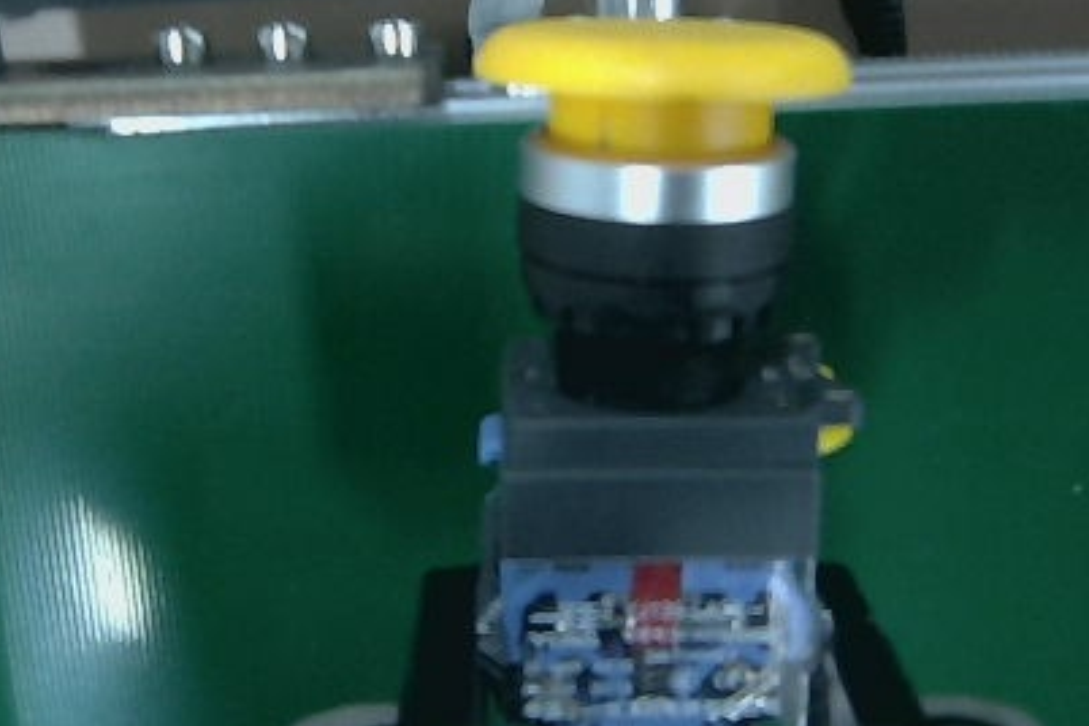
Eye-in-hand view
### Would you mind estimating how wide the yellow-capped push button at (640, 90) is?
14 mm

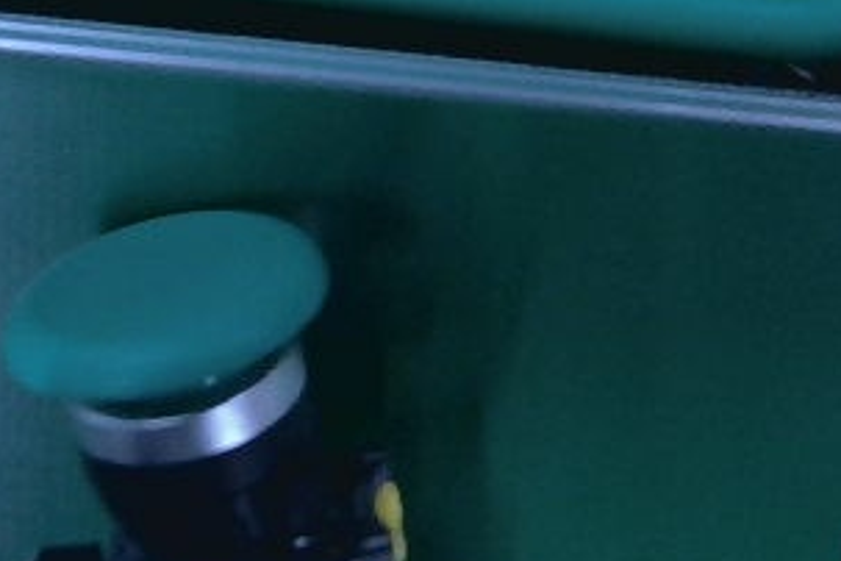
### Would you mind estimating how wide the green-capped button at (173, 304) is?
39 mm

